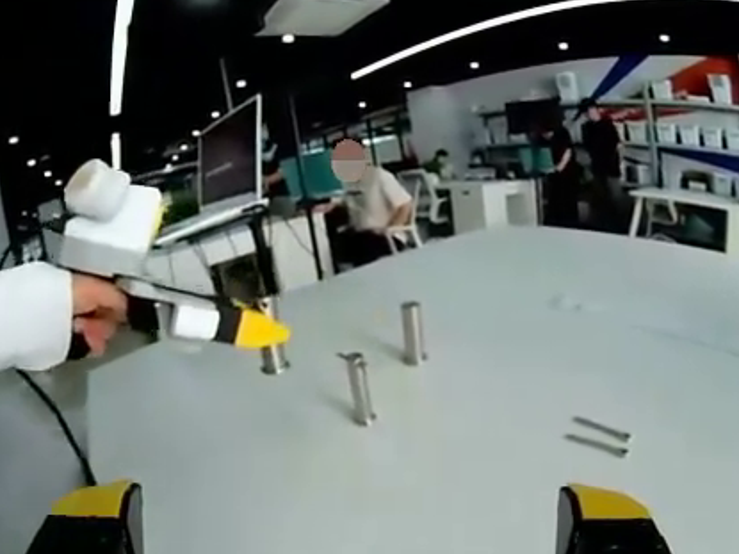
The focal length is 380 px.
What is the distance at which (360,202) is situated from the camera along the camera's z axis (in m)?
2.45

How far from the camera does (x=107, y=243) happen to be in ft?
0.65

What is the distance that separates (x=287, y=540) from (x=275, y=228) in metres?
2.08

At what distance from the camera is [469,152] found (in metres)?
5.78

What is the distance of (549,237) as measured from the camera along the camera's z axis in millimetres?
917

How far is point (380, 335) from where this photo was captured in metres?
0.47

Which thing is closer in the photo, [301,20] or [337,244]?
[337,244]

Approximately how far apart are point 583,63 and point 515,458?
6.07 m

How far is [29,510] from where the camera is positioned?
6.26 inches

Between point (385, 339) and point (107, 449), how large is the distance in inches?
13.36

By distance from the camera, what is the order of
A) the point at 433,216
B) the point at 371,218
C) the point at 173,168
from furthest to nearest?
the point at 173,168
the point at 433,216
the point at 371,218

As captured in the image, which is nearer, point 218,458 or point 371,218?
point 218,458

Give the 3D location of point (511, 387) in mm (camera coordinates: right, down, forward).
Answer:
(132, 97, 320)

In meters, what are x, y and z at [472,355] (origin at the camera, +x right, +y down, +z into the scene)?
(0.111, 0.081, 0.387)

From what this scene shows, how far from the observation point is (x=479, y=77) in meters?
5.38

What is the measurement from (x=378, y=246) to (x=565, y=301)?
2.02 metres

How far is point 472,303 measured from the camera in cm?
53.3

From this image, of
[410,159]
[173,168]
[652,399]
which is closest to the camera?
[652,399]

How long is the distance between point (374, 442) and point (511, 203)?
390.0cm

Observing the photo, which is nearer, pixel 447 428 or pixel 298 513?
pixel 298 513

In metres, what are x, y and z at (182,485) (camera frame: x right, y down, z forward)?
(-0.143, 0.159, 0.235)

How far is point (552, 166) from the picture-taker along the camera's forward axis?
358.4 centimetres

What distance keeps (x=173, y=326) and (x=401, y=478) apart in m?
0.18
